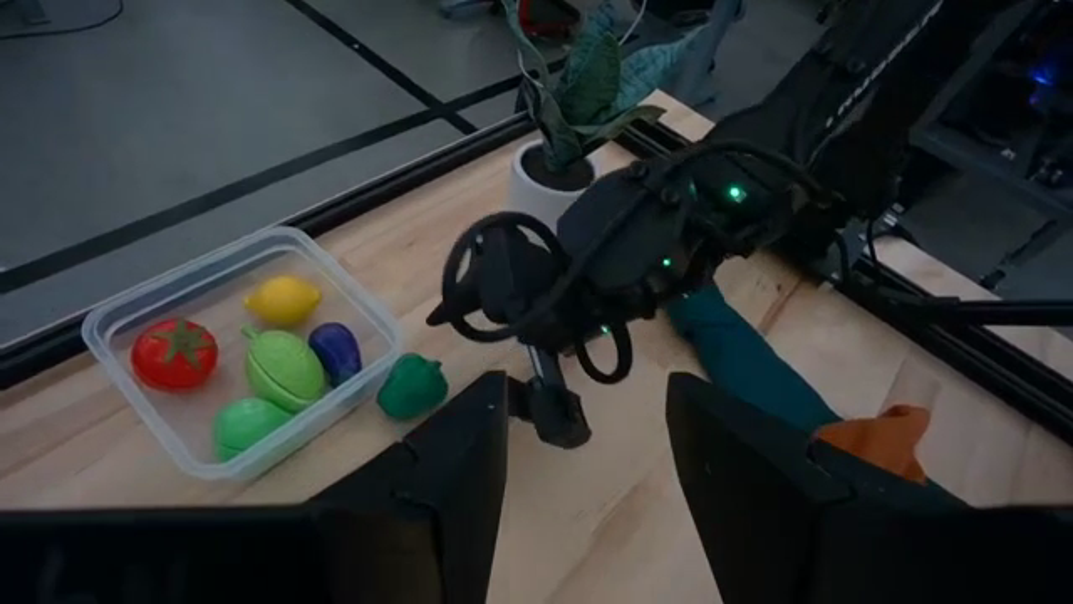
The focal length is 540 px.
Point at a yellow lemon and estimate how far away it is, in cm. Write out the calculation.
Location: (285, 299)
Opposite edges: (264, 320), (303, 281)
Span in the image = √((303 - 264)² + (320 - 281)²) = 55 px
True span ≈ 4.5 cm
Depth = focal length · true span / span in the image = 540 · 4.5 / 55 = 44.2 cm
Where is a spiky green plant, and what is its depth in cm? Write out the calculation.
Location: (582, 108)
Opposite edges: (524, 88), (684, 50)
Span in the image = √((684 - 524)² + (88 - 50)²) = 164 px
True span ≈ 15.3 cm
Depth = focal length · true span / span in the image = 540 · 15.3 / 164 = 50.4 cm
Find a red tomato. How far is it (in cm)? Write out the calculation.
Location: (173, 353)
Opposite edges: (174, 319), (174, 390)
Span in the image = 390 - 319 = 71 px
True span ≈ 5.2 cm
Depth = focal length · true span / span in the image = 540 · 5.2 / 71 = 39.5 cm
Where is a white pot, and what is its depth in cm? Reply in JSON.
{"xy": [530, 192], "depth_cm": 56.5}
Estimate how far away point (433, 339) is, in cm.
50.5
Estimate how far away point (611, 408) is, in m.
0.497
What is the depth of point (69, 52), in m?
2.006
